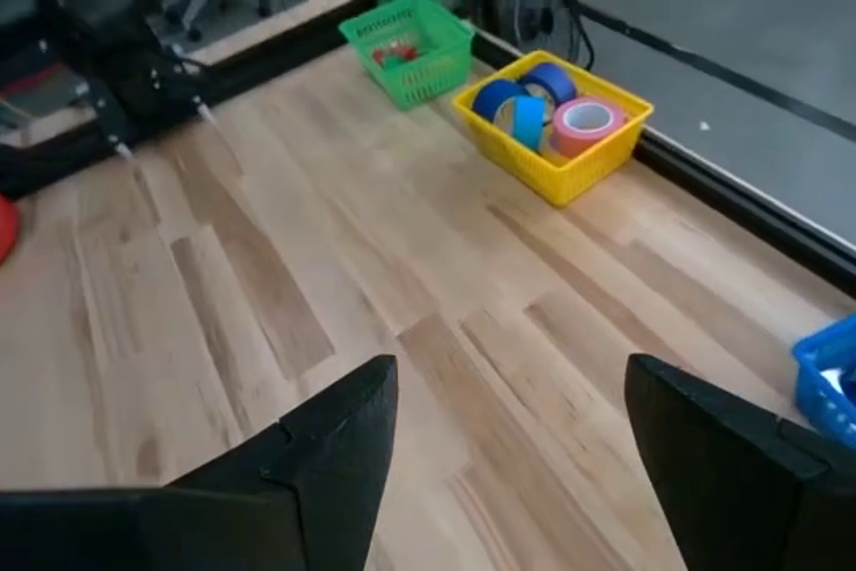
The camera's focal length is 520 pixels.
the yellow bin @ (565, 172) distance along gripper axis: 31.7 centimeters.
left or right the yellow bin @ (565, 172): Right.
